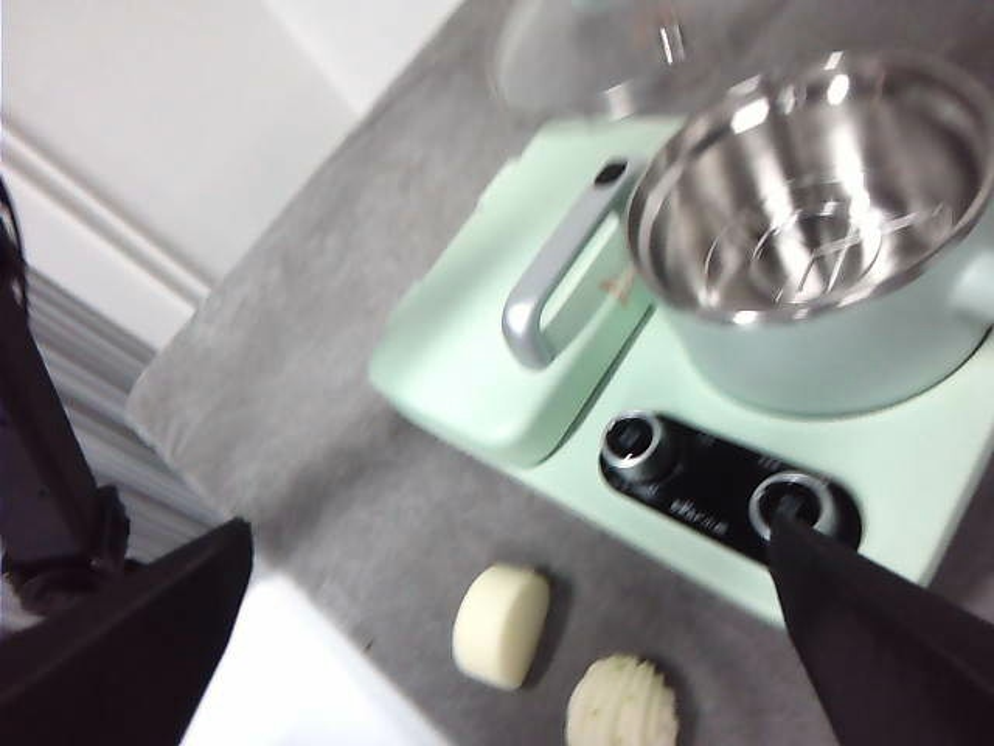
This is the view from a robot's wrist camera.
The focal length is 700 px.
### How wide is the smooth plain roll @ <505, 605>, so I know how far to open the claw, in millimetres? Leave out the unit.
48

